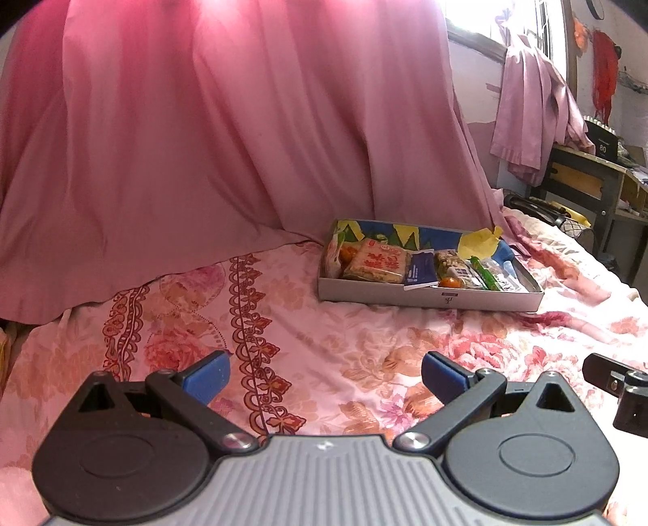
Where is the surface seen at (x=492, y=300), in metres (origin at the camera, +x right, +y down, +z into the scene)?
(0.242, 0.028, 0.391)

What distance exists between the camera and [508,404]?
7.8 cm

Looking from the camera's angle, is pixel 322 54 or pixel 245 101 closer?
pixel 245 101

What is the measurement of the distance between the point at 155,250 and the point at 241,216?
0.192 metres

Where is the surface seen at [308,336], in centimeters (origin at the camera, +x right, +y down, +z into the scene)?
(-2.1, 6.6, 35.3)

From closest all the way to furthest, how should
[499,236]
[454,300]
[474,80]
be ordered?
[454,300] < [499,236] < [474,80]

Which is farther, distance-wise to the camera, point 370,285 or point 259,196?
point 259,196

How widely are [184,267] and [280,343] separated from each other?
222 mm

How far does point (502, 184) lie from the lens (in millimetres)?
872

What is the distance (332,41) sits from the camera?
1.542ft

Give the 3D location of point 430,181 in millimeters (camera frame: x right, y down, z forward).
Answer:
(244, -234, 651)

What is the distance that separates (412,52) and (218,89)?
0.391m

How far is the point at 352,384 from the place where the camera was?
0.297 m

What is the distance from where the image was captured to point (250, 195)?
57.0cm

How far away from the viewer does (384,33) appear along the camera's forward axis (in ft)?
1.436

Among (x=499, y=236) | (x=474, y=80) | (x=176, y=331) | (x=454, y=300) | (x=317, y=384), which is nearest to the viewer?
(x=317, y=384)

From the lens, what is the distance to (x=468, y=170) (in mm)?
581

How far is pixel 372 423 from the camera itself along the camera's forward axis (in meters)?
0.255

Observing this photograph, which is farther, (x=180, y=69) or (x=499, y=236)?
(x=499, y=236)

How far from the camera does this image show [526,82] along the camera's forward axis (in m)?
0.632

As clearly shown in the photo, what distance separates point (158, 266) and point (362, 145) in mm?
462

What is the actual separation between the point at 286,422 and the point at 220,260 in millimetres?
311

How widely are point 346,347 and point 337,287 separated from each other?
0.095 metres
